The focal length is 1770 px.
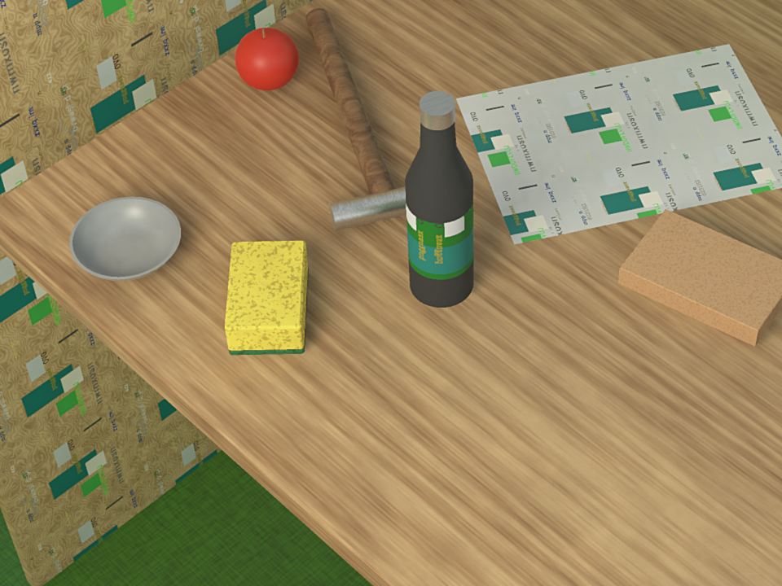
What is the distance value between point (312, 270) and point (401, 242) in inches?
3.57

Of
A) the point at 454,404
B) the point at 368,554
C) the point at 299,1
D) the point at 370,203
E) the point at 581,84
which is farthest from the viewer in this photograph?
the point at 299,1

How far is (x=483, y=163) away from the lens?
5.779ft

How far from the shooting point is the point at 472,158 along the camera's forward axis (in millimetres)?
1768

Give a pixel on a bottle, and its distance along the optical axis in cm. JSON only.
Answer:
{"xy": [439, 209], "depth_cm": 154.2}

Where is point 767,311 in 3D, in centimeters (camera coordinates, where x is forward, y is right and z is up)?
(159.5, 33.9, -1.6)

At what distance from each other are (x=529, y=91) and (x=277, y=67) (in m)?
0.260

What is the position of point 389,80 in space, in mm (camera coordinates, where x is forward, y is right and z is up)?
(1845, -1, 221)

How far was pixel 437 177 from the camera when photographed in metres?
1.525

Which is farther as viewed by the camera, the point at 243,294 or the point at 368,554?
the point at 243,294

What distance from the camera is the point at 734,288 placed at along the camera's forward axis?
1614mm

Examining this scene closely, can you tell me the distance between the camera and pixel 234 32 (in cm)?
214.8

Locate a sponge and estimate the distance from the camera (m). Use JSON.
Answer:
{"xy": [267, 298], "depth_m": 1.606}

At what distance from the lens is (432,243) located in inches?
62.08

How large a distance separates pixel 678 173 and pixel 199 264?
47.7cm

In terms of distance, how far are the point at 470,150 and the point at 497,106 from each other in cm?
6.9

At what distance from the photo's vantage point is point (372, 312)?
1.642 meters

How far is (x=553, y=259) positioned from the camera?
1.677 meters

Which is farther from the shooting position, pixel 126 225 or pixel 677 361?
pixel 126 225
